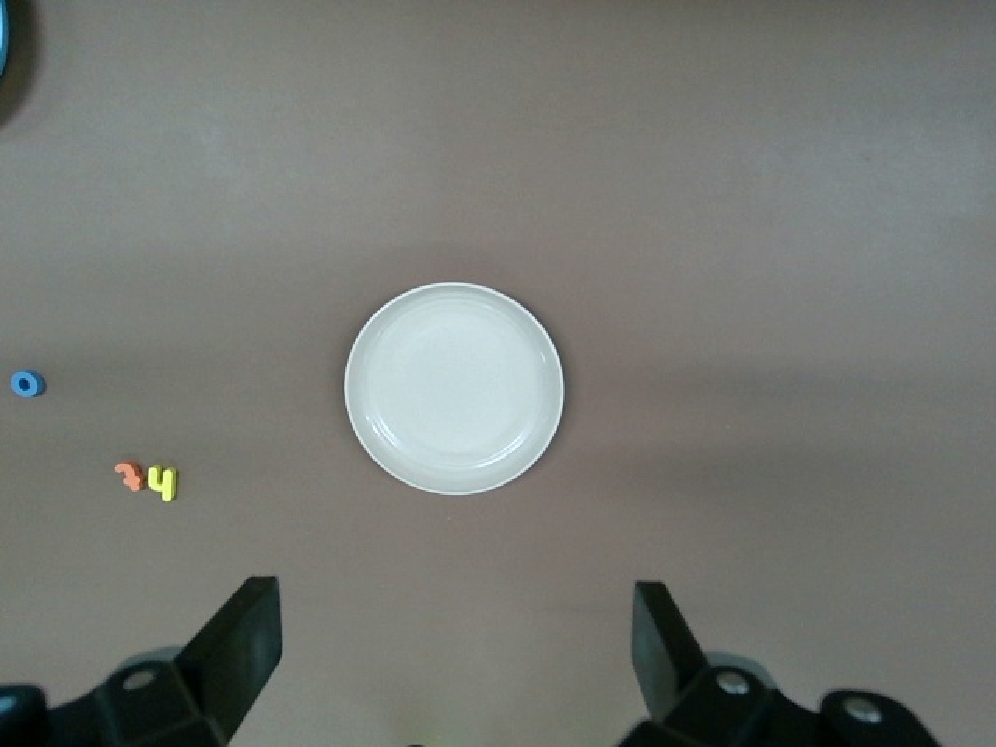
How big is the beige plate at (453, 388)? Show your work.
Actual span: about 20.2 cm
Opposite edges: (344, 389), (565, 389)
Span in pixels = 565 - 344 = 221 px
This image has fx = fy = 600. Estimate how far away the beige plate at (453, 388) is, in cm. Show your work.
Distance = focal length * actual span / span in pixels = 600 * 20.2 / 221 = 54.8 cm
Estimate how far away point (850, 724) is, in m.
0.093
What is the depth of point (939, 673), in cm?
63.0
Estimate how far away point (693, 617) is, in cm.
62.1
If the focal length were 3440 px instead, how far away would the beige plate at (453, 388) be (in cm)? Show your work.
Distance = focal length * actual span / span in pixels = 3440 * 20.2 / 221 = 314.4 cm
